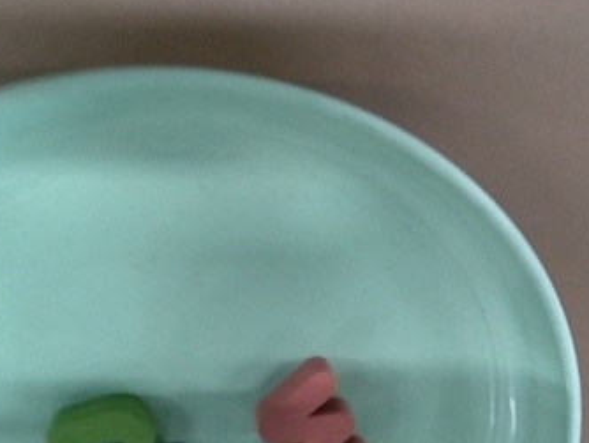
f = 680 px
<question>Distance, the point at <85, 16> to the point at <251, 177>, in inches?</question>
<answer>2.0 in</answer>
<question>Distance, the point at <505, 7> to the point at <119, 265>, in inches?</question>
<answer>4.3 in</answer>
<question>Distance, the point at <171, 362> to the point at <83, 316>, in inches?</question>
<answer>1.0 in</answer>
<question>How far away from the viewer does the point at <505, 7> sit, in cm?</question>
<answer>15.8 cm</answer>
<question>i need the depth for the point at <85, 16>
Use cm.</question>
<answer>15.3 cm</answer>
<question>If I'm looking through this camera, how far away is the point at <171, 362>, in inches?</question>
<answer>6.9 in</answer>
